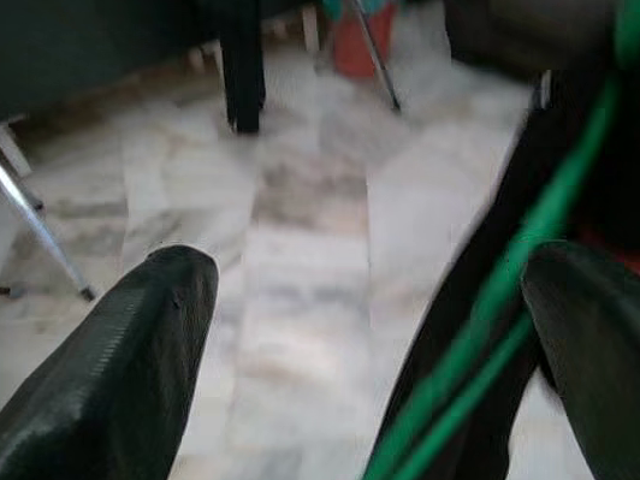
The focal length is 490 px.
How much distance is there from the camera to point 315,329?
0.991 m

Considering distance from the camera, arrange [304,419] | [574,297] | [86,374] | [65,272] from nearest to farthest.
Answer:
[86,374], [574,297], [304,419], [65,272]

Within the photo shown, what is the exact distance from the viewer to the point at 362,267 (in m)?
1.087

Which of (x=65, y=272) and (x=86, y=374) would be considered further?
(x=65, y=272)

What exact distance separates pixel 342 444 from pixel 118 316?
0.854 m

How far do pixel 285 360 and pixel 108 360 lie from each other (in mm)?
918

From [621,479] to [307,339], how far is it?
3.035 ft

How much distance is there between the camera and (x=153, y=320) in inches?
2.72

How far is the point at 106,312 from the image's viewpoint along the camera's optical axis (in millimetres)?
69

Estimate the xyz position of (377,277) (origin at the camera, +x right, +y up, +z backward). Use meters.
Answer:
(0.128, -0.083, -1.067)

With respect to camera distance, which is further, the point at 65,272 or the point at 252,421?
the point at 65,272

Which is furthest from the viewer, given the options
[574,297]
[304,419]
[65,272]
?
[65,272]

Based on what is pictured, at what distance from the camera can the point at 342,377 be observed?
0.920m

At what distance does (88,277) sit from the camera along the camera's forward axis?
1.132m

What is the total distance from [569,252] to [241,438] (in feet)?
2.858

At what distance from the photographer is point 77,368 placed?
0.060 m

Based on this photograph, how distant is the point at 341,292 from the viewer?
1044 millimetres

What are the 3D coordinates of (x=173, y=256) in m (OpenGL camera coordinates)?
(-0.026, -0.003, -0.088)

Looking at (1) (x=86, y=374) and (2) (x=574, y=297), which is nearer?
(1) (x=86, y=374)

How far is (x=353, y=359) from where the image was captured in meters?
0.942

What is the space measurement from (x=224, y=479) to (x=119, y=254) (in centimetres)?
59.8

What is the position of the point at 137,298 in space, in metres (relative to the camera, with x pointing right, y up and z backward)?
(-0.026, -0.009, -0.072)

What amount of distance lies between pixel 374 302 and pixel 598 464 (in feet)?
3.131
